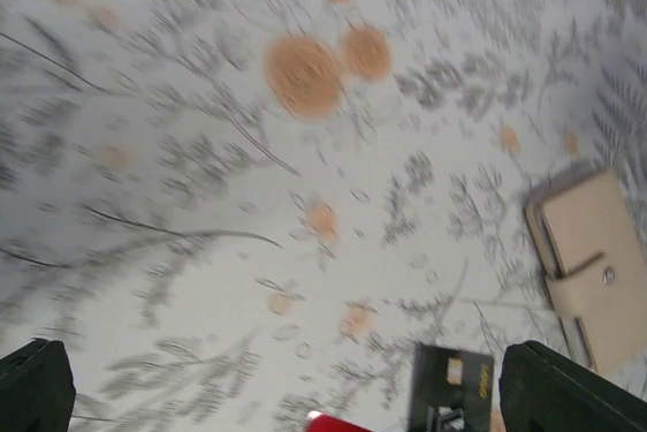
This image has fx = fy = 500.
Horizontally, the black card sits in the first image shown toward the right.
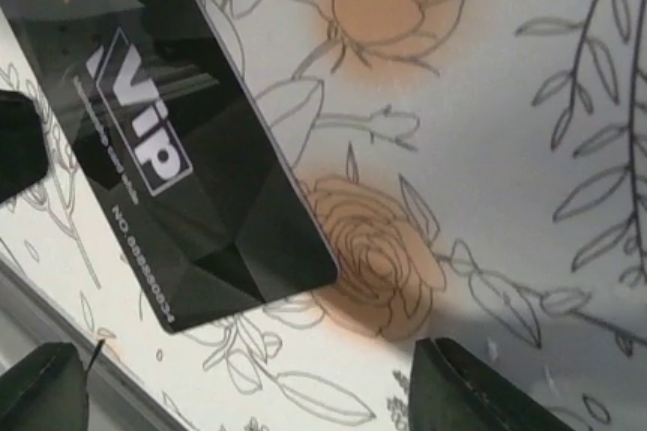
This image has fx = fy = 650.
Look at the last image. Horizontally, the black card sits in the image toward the left.
